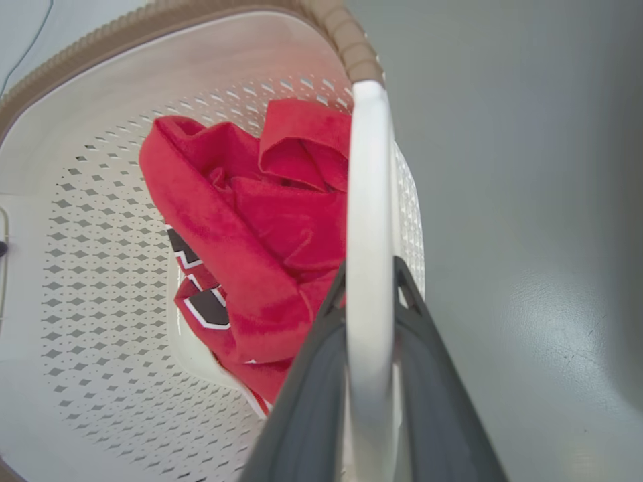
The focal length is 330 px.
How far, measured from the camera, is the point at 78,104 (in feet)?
0.621

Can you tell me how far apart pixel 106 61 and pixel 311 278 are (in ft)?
0.468

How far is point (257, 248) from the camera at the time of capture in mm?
166

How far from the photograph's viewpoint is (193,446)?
19.6 cm

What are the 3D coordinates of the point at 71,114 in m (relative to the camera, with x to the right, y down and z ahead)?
(-0.139, -0.071, 0.195)

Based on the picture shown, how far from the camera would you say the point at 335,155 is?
162 millimetres

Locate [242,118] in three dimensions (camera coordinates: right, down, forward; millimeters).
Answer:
(-46, -72, 198)

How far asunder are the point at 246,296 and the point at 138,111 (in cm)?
12.6

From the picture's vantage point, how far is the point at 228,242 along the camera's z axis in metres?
0.168

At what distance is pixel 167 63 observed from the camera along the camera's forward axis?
166 mm

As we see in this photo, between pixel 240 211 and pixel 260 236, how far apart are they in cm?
1.7

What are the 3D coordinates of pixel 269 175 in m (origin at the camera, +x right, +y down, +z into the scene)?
(-0.027, -0.035, 0.181)

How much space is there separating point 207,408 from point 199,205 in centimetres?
14.1

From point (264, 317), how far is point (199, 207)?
0.064m

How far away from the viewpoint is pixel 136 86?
0.179 meters

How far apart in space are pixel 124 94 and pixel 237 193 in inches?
3.24

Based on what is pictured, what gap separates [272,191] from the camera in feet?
0.577

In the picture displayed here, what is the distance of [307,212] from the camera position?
0.175 metres
